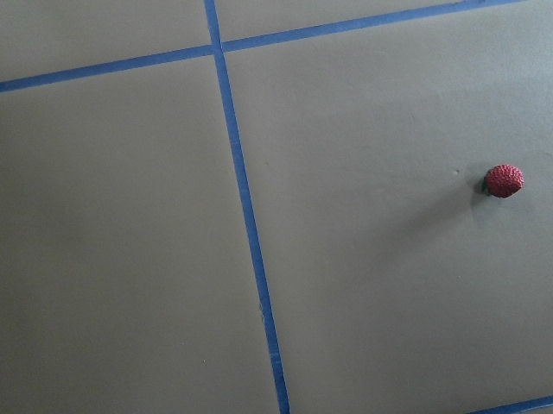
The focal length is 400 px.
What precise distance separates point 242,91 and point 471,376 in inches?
13.89

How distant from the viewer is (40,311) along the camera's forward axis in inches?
14.94

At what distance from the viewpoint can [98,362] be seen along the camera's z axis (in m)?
0.380

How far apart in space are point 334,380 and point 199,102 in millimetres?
297

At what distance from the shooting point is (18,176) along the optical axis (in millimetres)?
380

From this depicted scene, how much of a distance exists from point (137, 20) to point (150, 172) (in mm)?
146

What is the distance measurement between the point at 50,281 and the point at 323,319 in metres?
0.262

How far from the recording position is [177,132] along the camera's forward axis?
1.259ft

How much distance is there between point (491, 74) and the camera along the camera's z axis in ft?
1.281

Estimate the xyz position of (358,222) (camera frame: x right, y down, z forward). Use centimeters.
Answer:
(7.8, 1.2, 38.7)

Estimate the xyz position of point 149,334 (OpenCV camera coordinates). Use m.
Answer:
(-0.121, 0.119, 0.382)

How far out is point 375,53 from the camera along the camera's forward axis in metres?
0.388

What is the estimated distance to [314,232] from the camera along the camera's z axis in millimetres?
386

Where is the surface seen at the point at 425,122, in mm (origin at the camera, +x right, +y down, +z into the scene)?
(144, -85, 389)

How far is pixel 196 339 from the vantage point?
38.2cm

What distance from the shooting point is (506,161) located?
0.390 m

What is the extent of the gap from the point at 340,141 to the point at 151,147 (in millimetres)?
180

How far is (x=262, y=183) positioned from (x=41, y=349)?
0.263 meters
